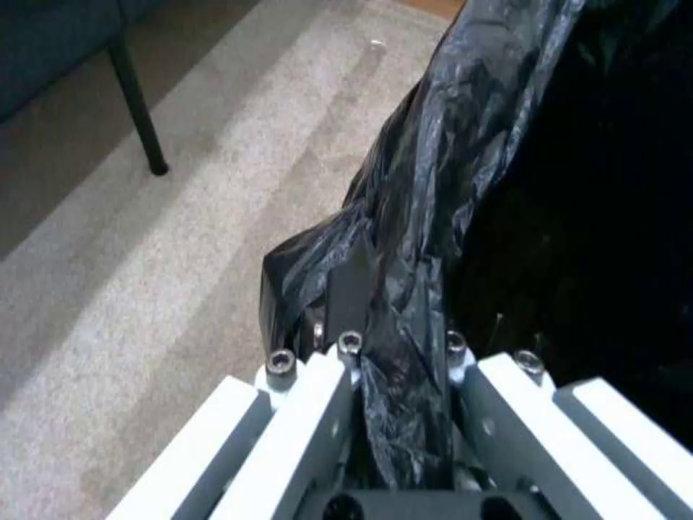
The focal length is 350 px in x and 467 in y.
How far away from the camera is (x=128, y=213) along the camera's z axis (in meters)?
0.559

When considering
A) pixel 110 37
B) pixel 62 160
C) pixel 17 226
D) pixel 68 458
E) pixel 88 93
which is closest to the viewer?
pixel 68 458

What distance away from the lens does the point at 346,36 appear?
86.3 centimetres

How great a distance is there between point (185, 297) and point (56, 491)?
20.7 centimetres

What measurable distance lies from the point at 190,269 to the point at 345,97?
1.366 feet

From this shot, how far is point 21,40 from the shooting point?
353 mm

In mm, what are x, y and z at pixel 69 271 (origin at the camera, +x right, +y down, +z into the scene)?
(-397, 13, 501)

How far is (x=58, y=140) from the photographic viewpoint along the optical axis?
0.623 m

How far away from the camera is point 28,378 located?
0.427 meters

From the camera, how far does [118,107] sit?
677mm

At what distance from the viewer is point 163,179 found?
59.8 centimetres

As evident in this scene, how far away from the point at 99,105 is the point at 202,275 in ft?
1.285

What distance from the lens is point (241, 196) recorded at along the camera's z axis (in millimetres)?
592

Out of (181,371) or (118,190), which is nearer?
(181,371)

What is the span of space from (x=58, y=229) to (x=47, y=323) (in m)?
0.128

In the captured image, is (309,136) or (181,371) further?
(309,136)

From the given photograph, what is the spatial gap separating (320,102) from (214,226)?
307mm

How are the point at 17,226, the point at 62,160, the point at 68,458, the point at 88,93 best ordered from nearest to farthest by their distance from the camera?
the point at 68,458 → the point at 17,226 → the point at 62,160 → the point at 88,93

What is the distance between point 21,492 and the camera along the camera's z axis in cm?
37.2

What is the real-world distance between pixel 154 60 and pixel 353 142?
462 millimetres

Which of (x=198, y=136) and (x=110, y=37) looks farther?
(x=198, y=136)

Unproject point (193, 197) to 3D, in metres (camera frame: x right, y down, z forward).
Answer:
(-0.254, -0.076, 0.583)

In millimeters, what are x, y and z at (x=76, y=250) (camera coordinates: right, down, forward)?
(-400, -9, 518)
